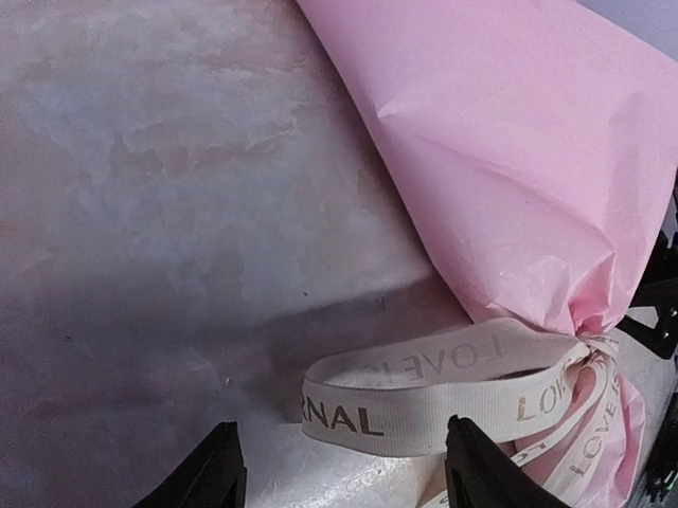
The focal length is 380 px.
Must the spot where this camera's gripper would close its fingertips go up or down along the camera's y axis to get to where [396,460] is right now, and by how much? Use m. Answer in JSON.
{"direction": "down", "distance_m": 0.039}

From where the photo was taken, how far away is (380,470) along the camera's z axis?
14.1cm

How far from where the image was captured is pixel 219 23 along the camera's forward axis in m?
0.160

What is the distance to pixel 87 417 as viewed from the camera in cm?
9.5

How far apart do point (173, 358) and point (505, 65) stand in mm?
196

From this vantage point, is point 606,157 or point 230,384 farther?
point 606,157

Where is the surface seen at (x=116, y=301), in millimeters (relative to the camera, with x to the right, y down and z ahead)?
(-76, 16, 111)

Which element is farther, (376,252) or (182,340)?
(376,252)

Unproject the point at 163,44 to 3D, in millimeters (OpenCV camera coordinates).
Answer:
(-82, -98, 142)

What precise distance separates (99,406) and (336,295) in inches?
3.96

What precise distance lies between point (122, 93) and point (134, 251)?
0.069 meters

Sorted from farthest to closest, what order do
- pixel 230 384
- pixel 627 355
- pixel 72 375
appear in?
pixel 627 355 → pixel 230 384 → pixel 72 375

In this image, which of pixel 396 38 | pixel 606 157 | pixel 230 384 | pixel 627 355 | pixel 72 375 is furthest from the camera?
pixel 627 355

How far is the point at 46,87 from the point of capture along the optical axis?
110 millimetres

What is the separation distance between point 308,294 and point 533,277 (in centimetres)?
9.4

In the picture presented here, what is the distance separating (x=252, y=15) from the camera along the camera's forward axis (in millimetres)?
172

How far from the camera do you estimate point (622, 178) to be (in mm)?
179

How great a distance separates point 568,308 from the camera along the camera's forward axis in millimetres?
149

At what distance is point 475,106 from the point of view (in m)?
0.154

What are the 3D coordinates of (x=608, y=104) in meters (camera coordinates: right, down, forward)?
(0.162, -0.091, 0.173)

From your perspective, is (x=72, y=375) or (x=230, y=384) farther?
(x=230, y=384)

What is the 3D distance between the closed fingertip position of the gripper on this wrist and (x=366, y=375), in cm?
3.7

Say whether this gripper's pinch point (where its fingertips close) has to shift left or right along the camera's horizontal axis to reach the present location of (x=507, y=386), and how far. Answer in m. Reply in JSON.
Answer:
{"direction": "right", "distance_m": 0.052}

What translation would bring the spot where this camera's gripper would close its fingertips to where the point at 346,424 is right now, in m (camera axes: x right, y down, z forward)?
(0.001, 0.002, 0.015)

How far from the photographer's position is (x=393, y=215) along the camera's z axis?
0.180 m

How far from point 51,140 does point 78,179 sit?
0.022m

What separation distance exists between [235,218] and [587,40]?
0.728 feet
